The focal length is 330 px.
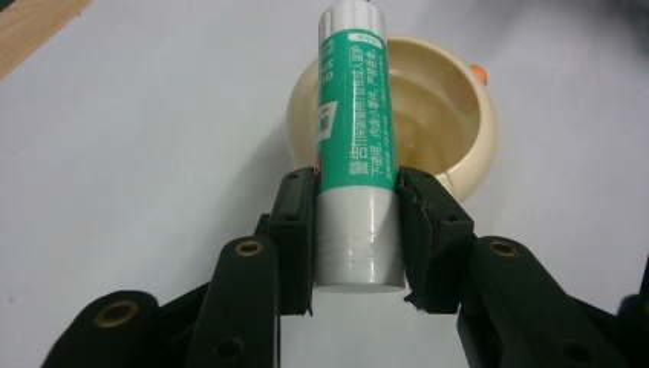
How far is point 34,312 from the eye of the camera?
0.702 ft

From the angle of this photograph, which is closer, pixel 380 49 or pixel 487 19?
pixel 380 49

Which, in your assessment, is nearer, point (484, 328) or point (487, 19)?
point (484, 328)

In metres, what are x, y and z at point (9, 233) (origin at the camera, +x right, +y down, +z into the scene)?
(-0.222, 0.034, 0.232)

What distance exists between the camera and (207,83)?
278 millimetres

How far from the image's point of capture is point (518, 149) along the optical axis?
0.259 metres

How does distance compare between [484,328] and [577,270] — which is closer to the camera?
[484,328]

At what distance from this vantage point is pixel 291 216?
0.260 ft

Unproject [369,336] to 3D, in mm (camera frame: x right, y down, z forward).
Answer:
(28, 95, 208)

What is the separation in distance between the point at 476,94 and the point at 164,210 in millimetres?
213

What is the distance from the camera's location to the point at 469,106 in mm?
168

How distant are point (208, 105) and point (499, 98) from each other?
240 mm

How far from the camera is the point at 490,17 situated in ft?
1.001

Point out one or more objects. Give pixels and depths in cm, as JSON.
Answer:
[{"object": "glue stick", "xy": [355, 144], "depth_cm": 9.6}, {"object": "cup", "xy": [467, 144], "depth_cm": 16.1}]

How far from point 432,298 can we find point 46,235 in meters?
0.269

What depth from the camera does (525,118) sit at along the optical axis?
268 millimetres

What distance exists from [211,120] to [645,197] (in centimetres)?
33.5

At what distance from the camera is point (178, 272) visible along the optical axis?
22.3 cm
